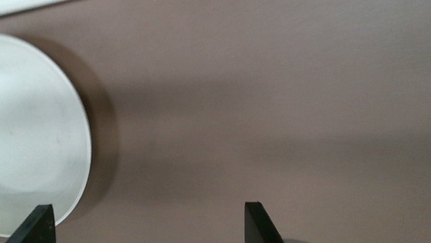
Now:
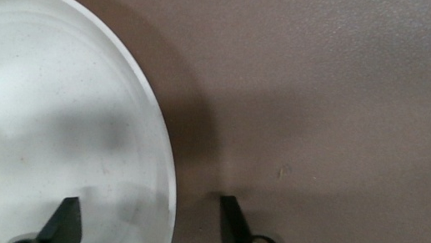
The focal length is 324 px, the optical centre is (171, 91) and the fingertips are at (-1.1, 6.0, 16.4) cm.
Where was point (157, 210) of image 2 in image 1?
[84, 162]
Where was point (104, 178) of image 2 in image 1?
[58, 145]
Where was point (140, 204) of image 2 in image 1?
[77, 159]
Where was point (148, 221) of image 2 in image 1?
[80, 168]
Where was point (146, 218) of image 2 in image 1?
[79, 166]
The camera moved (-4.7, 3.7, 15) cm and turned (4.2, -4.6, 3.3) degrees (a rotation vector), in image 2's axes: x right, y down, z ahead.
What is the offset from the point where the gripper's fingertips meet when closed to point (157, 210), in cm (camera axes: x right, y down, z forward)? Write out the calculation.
In image 1: (84, 162)
Lens distortion: small
Without the rotation = (84, 162) rotated by (-4.2, 4.6, -3.3) degrees = (115, 190)
Disparity in x = 115 − 157 = -42 px
Pixels from centre = 115 − 171 = -56 px
Depth = (focal length × move right − pixels from centre × move ahead) / disparity = (324 × (-4.7) − (-56) × 15) / (-42) = (-1522.8 − (-840)) / (-42) = -682.8 / (-42) = 16.3 cm
Right of the camera = (x − centre x) × depth / focal length = (157 − 171) × 16.3 / 324 = -0.7 cm
Down from the camera = (y − centre y) × depth / focal length = (210 − 91) × 16.3 / 324 = 6.0 cm
Offset = (right, down, depth) − fingertips = (-0.7, 6.0, 16.3) − (-1.1, 6.0, 16.4) = (0.4, 0.0, -0.1) cm
Is that point where the fingertips would close? yes
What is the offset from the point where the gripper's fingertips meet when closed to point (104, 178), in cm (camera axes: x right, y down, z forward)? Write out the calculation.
In image 1: (58, 145)
Lens distortion: small, but the point shifts too little to triangulate reliably
Depth ≈ 17.3 cm
Right of the camera = (x − centre x) × depth / focal length = (104 − 171) × 17.3 / 324 = -3.6 cm
Down from the camera = (y − centre y) × depth / focal length = (178 − 91) × 17.3 / 324 = 4.6 cm
Offset = (right, down, depth) − fingertips = (-3.6, 4.6, 17.3) − (-1.1, 6.0, 16.4) = (-2.5, -1.4, 0.9) cm
Is that point where the fingertips would close? maybe
